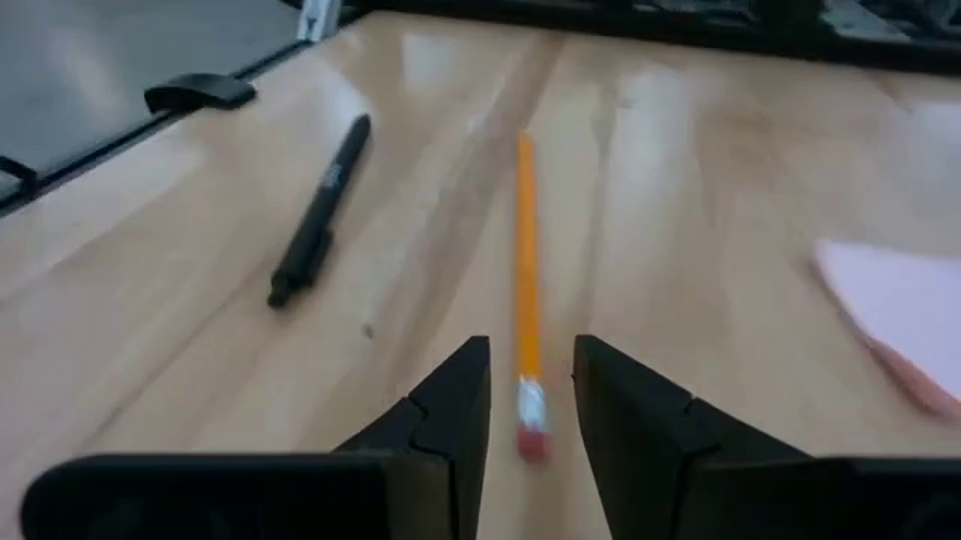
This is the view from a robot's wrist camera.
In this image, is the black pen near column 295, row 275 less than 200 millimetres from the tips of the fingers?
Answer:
Yes.
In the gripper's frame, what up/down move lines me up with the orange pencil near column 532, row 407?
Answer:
24 millimetres down.
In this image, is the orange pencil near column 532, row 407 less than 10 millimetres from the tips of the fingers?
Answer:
No.
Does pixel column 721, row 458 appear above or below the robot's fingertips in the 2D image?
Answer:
Below.
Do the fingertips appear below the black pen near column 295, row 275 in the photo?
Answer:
Yes.
